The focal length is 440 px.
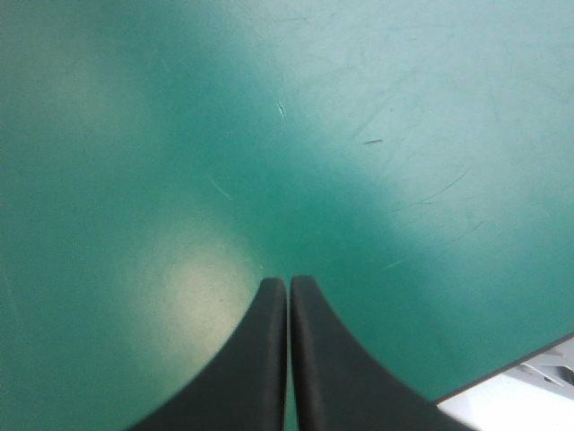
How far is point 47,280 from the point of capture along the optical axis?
0.853ft

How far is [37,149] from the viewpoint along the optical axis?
260mm

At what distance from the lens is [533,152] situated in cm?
21.4

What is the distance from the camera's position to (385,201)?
0.741 ft

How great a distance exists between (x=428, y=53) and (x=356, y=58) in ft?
0.115

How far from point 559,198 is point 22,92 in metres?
0.293

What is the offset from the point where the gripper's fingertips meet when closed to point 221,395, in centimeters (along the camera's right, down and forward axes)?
(-1.1, -0.1, -5.3)

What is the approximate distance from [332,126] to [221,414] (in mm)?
184

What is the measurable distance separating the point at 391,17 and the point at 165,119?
0.131 m

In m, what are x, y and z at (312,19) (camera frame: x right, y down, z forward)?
(0.015, -0.091, 0.232)

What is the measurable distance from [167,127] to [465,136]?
0.512 ft

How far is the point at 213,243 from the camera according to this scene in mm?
242

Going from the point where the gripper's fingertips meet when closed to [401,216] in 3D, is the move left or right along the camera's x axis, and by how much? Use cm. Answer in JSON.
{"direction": "right", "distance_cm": 5.8}

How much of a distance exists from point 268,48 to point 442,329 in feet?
0.556

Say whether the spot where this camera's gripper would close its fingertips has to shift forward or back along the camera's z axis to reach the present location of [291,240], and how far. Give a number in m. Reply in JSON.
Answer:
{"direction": "forward", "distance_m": 0.114}

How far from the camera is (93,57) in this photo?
9.99 inches

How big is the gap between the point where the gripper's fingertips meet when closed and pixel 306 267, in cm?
11.4

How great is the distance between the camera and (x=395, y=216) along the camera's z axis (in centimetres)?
22.5

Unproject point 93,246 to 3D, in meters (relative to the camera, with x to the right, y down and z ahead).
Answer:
(-0.108, 0.030, 0.255)

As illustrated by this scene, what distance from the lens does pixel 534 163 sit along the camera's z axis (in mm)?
214

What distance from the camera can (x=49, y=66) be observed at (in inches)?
10.18

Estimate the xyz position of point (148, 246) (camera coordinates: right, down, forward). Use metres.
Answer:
(-0.076, 0.030, 0.249)
